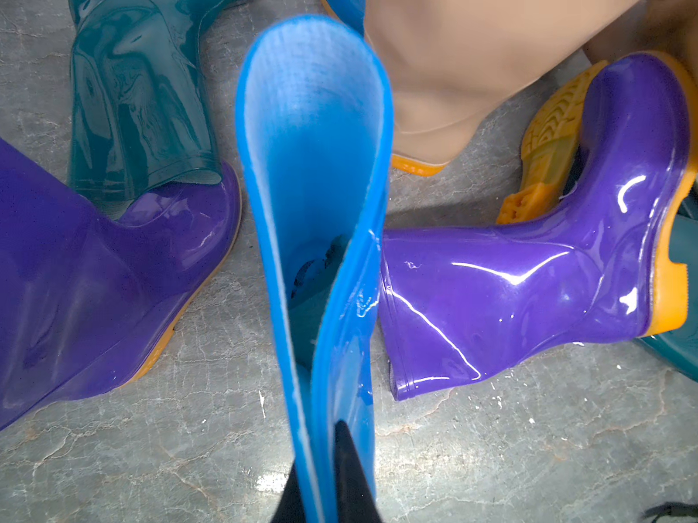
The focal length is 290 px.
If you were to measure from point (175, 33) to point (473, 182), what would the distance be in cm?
37.4

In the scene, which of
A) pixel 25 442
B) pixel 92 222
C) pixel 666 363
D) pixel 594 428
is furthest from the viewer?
pixel 666 363

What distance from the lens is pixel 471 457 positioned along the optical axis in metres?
0.320

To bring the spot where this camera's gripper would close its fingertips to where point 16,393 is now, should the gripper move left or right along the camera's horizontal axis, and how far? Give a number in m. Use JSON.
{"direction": "left", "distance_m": 0.175}

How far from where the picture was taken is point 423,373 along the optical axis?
302 mm

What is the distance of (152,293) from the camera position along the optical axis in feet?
0.765

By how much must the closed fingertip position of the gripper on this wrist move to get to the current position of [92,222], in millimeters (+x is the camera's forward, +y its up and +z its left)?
(71, 74, 148)

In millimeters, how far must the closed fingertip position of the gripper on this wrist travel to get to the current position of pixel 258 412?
237

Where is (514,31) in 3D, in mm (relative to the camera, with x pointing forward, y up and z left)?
(190, 133, -101)

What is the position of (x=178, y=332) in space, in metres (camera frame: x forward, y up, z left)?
(0.296, -0.070, 0.181)

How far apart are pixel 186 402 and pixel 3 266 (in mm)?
217

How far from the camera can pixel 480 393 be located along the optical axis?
0.335m

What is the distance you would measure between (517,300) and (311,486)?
0.280 meters

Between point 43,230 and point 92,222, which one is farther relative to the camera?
point 92,222

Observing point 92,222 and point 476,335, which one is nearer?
point 92,222

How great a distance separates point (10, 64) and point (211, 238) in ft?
1.093

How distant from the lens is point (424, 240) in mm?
299

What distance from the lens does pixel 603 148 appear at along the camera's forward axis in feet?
0.902

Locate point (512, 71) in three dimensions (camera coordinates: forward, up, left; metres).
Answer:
(0.219, 0.127, -0.116)

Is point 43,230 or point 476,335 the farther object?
point 476,335

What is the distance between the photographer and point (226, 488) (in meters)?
0.276

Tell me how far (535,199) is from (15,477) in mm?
573

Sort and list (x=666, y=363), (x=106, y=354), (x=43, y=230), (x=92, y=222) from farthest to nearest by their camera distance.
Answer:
(x=666, y=363) → (x=106, y=354) → (x=92, y=222) → (x=43, y=230)

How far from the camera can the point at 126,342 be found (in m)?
0.226

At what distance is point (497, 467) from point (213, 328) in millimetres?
335

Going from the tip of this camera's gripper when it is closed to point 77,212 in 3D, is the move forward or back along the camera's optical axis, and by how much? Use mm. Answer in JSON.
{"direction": "forward", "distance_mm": 59}

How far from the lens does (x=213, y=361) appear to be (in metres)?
0.296
